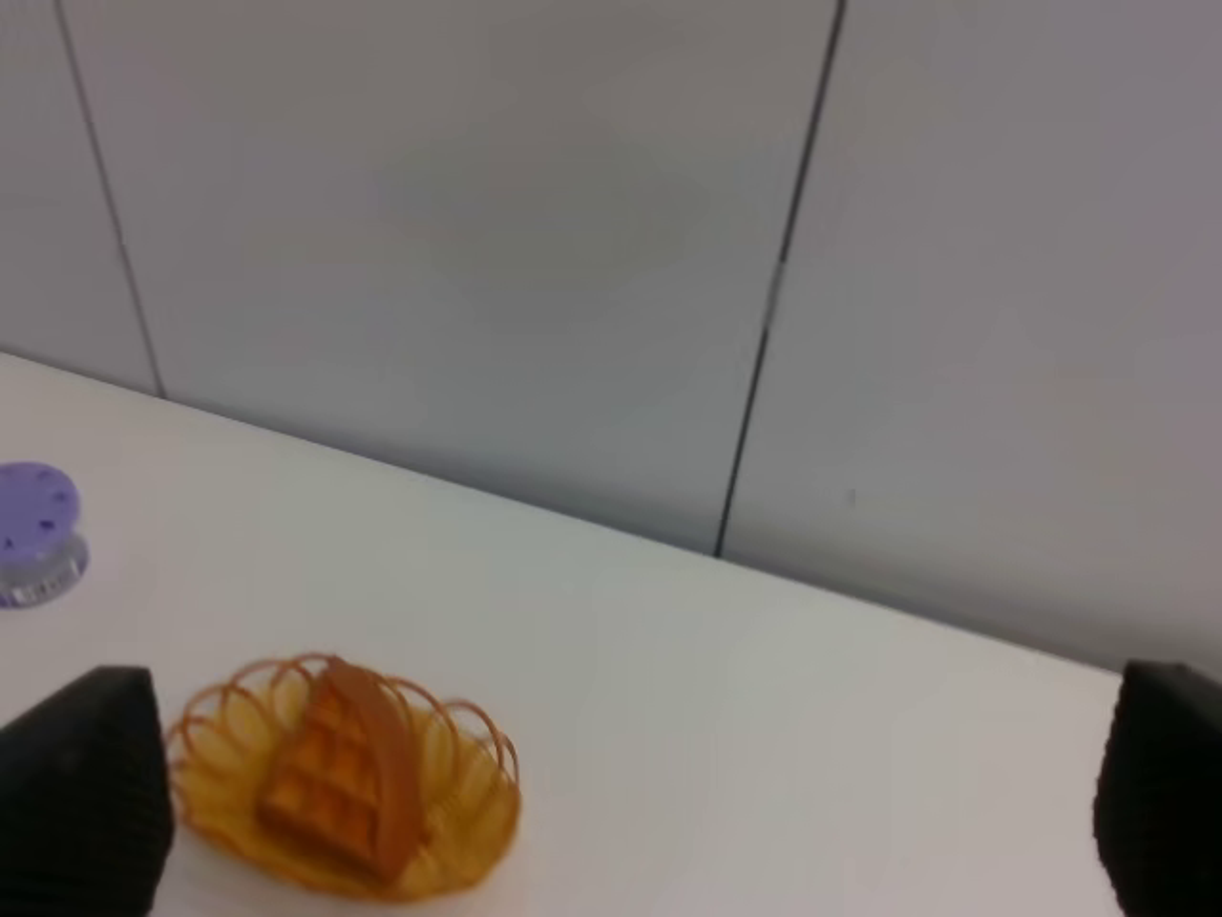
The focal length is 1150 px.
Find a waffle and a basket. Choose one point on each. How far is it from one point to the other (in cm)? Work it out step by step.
Waffle: at (340, 770), depth ≈ 55.1 cm
Basket: at (472, 805), depth ≈ 58.4 cm
Gap in the image plane ≈ 6.4 cm
Depth gap = 58.4 - 55.1 = 3.3 cm
Distance = √(gap in the image plane² + depth gap²) = √(6.4² + 3.3²) = 7.2 cm
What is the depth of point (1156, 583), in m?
0.681
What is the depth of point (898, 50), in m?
0.502
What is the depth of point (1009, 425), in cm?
62.6
